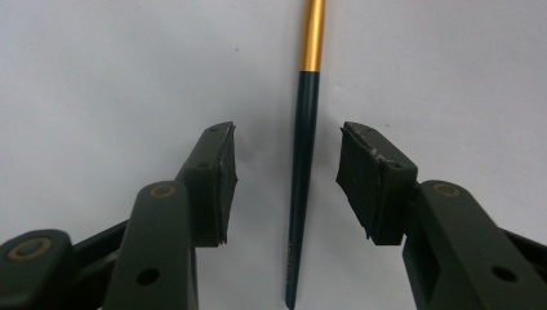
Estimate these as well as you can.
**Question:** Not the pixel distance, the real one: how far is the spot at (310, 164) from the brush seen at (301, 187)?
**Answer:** 0.4in

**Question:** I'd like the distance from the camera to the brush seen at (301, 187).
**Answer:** 4.6in

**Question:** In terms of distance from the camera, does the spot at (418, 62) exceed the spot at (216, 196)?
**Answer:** Yes

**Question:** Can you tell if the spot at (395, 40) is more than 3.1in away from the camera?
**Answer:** Yes

